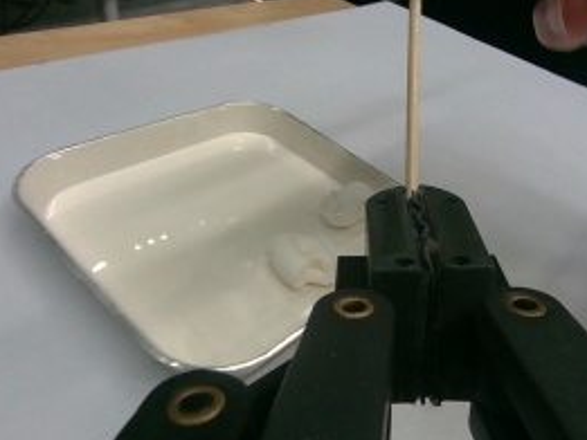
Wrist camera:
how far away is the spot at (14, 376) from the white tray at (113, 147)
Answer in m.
0.122 metres.
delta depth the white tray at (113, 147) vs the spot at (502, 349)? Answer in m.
0.200 metres.
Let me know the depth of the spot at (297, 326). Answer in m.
0.205 metres.
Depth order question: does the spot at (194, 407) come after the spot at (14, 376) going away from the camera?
Nope.
